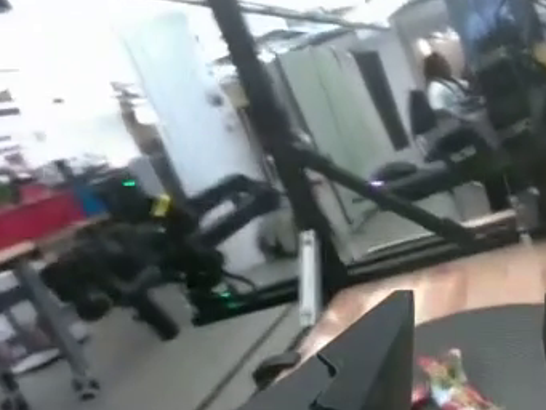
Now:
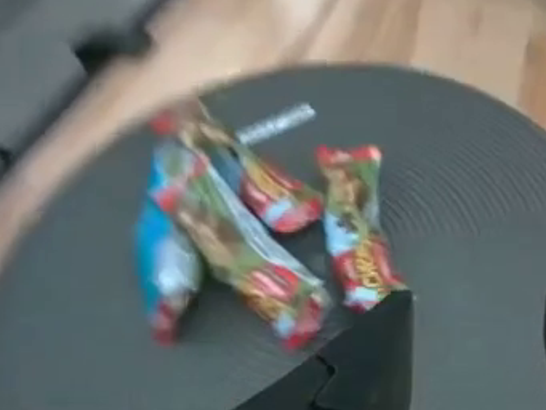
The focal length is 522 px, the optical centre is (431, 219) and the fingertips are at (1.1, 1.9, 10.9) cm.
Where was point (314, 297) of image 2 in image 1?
out of view
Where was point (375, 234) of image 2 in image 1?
[466, 384]
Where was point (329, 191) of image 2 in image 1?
[430, 376]
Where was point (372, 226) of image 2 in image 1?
[463, 383]
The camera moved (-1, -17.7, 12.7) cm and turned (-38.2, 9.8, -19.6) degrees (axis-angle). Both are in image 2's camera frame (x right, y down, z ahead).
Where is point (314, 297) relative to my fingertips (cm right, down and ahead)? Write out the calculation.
Match in image 1: out of view, so can't triangulate
Depth by eye ≈ 28.1 cm
Right of the camera = (x - centre x) × depth / focal length = (314 - 431) × 28.1 / 522 = -6.3 cm
Down from the camera = (y - centre y) × depth / focal length = (297 - 219) × 28.1 / 522 = 4.2 cm
From the fingertips = (right, down, depth) - fingertips = (-6.3, 4.2, 28.1) - (1.1, 1.9, 10.9) = (-7.4, 2.3, 17.2) cm
Is that point where the fingertips would close? no
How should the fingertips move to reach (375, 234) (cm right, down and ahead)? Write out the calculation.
Match in image 1: (466, 384)
Lens distortion: small
With the camera's turn undone = (466, 384) rotated by (38.2, -9.8, 19.6) degrees = (378, 14)
Parallax in y = 14 - 234 = -220 px
Pixels from centre = 14 - 219 = -205 px
Depth = (focal length × move down - pixels from centre × move ahead) / parallax = (522 × (-17.7) - (-205) × 12.7) / (-220) = (-9239.4 - (-2603.5)) / (-220) = -6635.9 / (-220) = 30.2 cm
Right of the camera = (x - centre x) × depth / focal length = (375 - 431) × 30.2 / 522 = -3.2 cm
Down from the camera = (y - centre y) × depth / focal length = (234 - 219) × 30.2 / 522 = 0.9 cm
From the fingertips = (right, down, depth) - fingertips = (-3.2, 0.9, 30.2) - (1.1, 1.9, 10.9) = (-4.3, -1.0, 19.3) cm
Is that point where the fingertips would close? no
